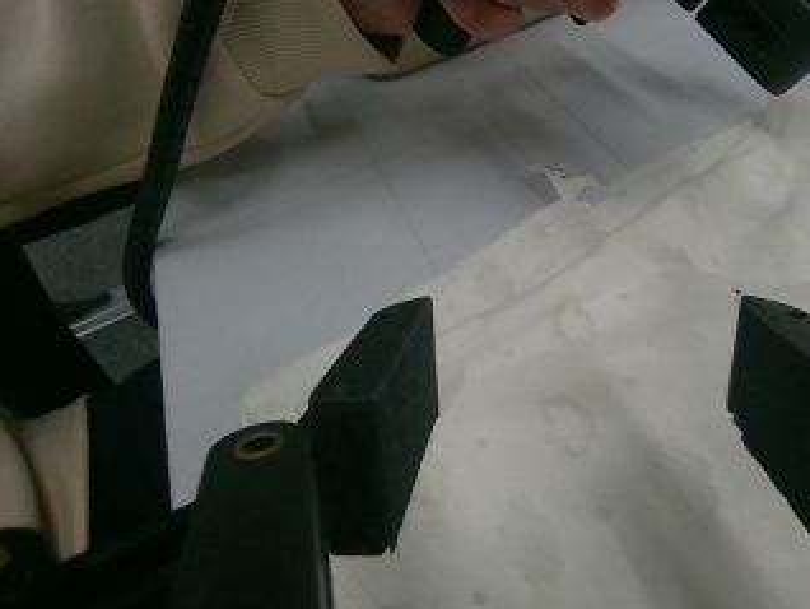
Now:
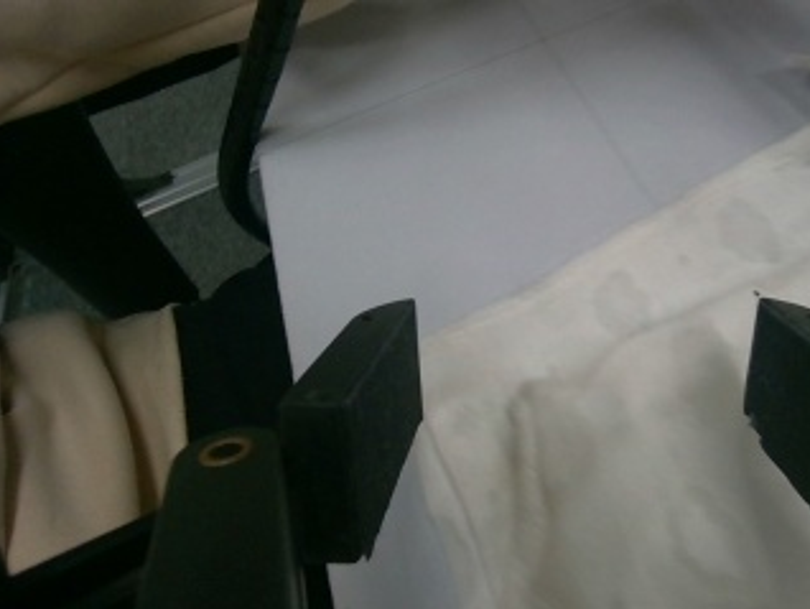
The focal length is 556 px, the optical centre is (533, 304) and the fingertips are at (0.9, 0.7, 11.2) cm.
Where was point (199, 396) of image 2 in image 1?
[104, 467]
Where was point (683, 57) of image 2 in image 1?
[471, 168]
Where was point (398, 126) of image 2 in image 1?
[265, 230]
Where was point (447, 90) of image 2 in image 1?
[304, 202]
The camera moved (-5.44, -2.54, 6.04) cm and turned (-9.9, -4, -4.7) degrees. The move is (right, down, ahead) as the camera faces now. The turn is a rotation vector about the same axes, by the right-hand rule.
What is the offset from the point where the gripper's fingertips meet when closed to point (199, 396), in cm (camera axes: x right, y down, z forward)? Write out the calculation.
Same point in image 1: (104, 467)
Lens distortion: small
With the camera's turn undone = (104, 467) rotated by (9.9, 4, 4.7) degrees = (167, 331)
Parallax in y = 331 - 396 = -65 px
Pixels from centre = 331 - 304 = 27 px
Depth = (focal length × move down - pixels from centre × move ahead) / parallax = (556 × (-2.54) - 27 × 6.04) / (-65) = (-1412.24 - 163.08) / (-65) = -1575.32 / (-65) = 24.2 cm
Right of the camera ≈ -14.7 cm
Down from the camera ≈ 4.0 cm
Offset = (right, down, depth) - fingertips = (-14.7, 4.0, 24.2) - (0.9, 0.7, 11.2) = (-15.6, 3.3, 13.0) cm
Is that point where the fingertips would close? no
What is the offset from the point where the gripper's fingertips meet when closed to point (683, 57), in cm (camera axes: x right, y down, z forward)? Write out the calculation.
Same point in image 1: (471, 168)
Lens distortion: small
With the camera's turn undone = (471, 168) rotated by (9.9, 4, 4.7) degrees = (524, 58)
Parallax in x = 524 - 683 = -159 px
Pixels from centre = 524 - 533 = -9 px
Depth = (focal length × move right - pixels from centre × move ahead) / parallax = (556 × (-5.44) - (-9) × 6.04) / (-159) = (-3024.64 - (-54.36)) / (-159) = -2970.28 / (-159) = 18.7 cm
Right of the camera = (x - centre x) × depth / focal length = (683 - 533) × 18.7 / 556 = 5.0 cm
Down from the camera = (y - centre y) × depth / focal length = (57 - 304) × 18.7 / 556 = -8.3 cm
Offset = (right, down, depth) - fingertips = (5.0, -8.3, 18.7) - (0.9, 0.7, 11.2) = (4.1, -9.0, 7.5) cm
Is that point where the fingertips would close? no
